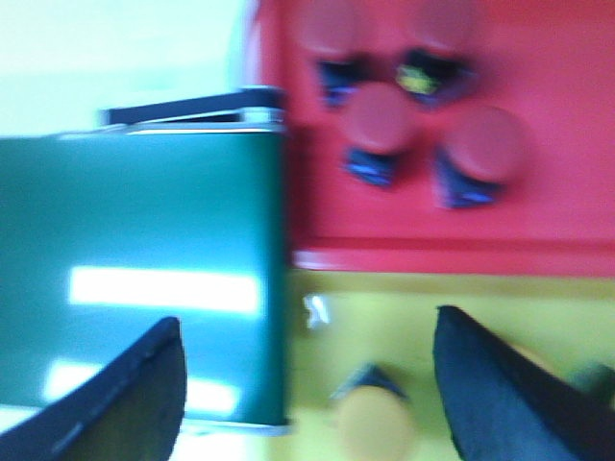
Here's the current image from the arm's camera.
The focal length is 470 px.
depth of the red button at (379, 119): 242 millimeters.
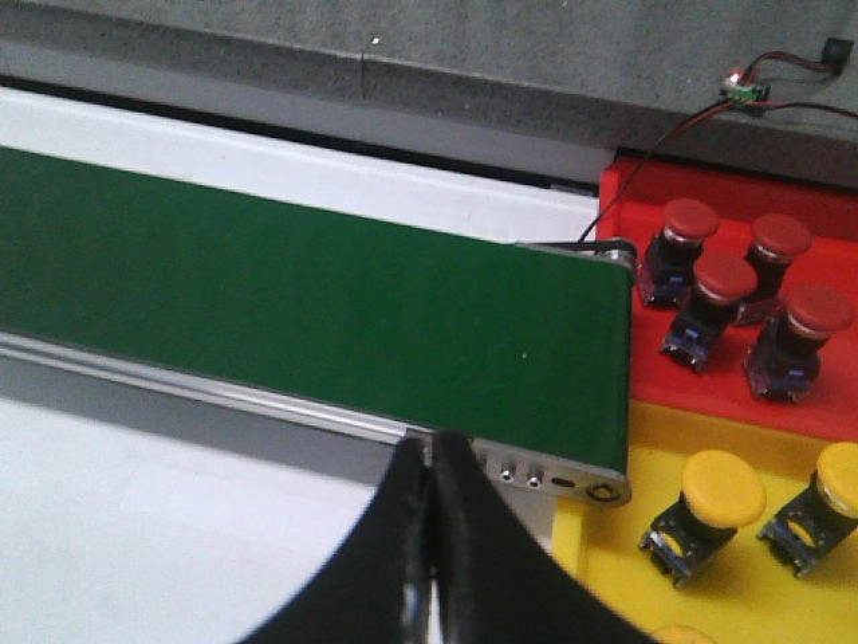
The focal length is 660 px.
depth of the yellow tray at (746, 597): 349 millimeters.
